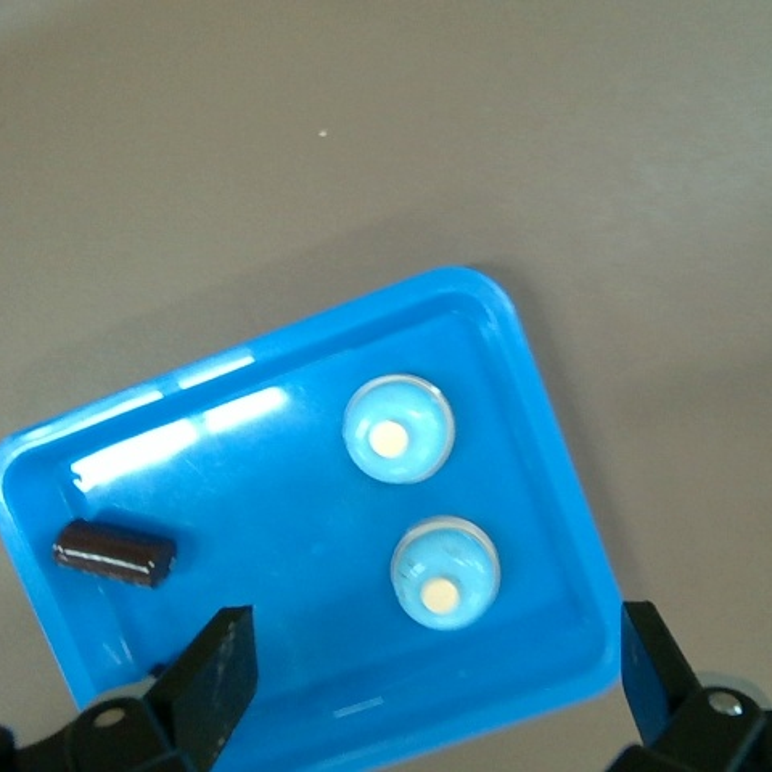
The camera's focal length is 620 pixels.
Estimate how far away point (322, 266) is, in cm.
37.2
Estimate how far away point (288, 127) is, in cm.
36.6
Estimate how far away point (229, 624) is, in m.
0.135
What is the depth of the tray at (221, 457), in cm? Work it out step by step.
Actual span ≈ 32.2 cm
Opposite edges: (55, 654), (570, 461)
Span in pixels = √((570 - 55)² + (654 - 461)²) = 550 px
Distance = focal length × actual span / span in pixels = 620 × 32.2 / 550 = 36.3 cm
